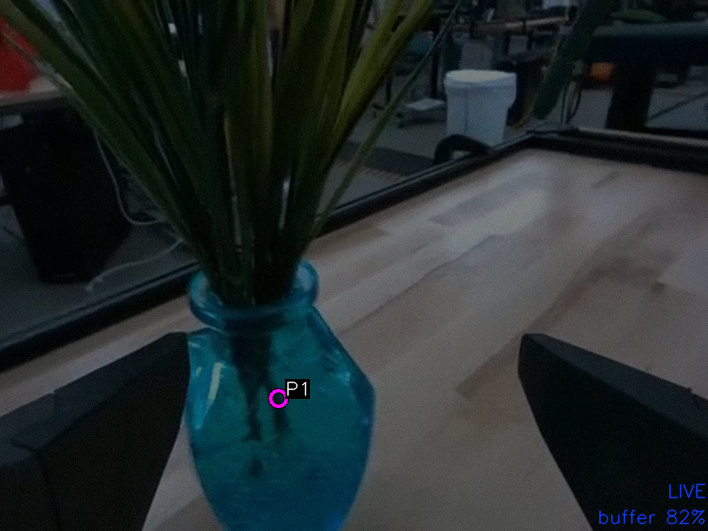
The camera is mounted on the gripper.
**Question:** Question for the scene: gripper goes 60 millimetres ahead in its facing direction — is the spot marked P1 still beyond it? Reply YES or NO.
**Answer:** NO

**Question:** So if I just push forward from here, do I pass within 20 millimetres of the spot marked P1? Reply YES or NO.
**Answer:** NO

